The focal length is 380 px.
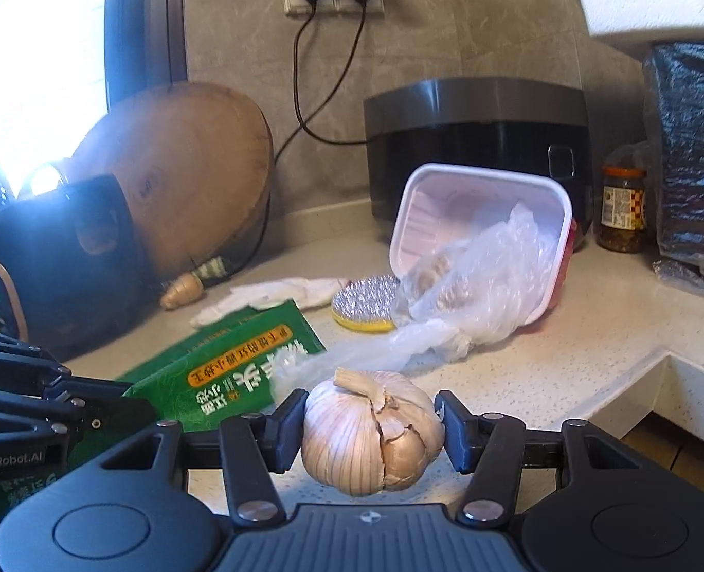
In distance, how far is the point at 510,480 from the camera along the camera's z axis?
0.203 feet

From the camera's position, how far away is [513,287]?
249mm

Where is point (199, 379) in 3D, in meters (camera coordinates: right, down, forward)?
(-0.088, 0.052, 0.202)

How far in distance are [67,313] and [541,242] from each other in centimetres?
44.8

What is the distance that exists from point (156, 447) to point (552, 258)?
10.38 inches

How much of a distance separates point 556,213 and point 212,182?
17.62 inches

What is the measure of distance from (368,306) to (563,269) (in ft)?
0.547

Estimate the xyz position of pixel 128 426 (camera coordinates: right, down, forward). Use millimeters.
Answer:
(-112, 67, 158)

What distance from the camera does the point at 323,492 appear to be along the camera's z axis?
0.146 meters

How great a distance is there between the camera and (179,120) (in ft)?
1.671

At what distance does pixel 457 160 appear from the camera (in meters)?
0.394

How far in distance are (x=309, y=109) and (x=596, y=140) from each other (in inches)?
19.38

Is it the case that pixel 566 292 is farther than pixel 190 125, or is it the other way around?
pixel 190 125

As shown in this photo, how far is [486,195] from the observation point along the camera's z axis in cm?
32.3

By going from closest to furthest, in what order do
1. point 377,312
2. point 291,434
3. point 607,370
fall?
point 291,434
point 607,370
point 377,312

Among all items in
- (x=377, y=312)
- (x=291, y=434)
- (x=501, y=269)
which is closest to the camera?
(x=291, y=434)

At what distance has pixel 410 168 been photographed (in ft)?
1.484

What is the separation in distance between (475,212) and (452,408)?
0.286 meters

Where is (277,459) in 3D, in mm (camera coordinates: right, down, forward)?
(-19, 44, 89)

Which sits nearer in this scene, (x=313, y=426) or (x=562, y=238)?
(x=313, y=426)

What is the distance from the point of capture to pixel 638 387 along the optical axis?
0.604 ft

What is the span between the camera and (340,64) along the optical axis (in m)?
0.632

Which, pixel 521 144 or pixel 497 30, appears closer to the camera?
pixel 521 144
